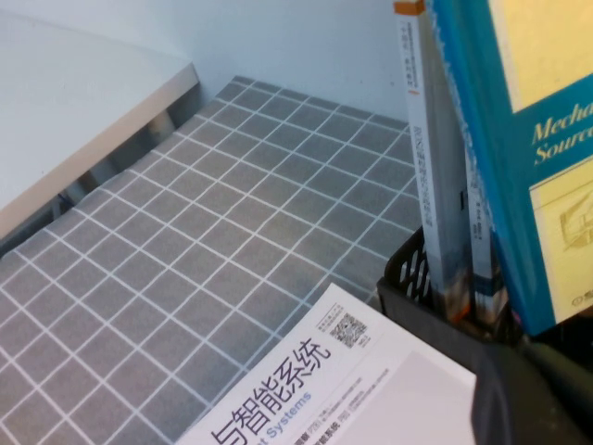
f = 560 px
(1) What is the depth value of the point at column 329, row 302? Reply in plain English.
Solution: About 42.9 cm.
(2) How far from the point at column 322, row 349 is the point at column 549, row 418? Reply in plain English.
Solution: I get 32.8 cm.
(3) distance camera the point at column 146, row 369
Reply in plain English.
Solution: Maybe 48.5 cm.
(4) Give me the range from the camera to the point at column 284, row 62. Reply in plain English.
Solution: That's 69.8 cm.
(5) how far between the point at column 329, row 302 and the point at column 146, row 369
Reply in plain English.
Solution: I get 17.5 cm.
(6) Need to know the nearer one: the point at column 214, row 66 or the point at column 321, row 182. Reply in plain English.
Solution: The point at column 321, row 182.
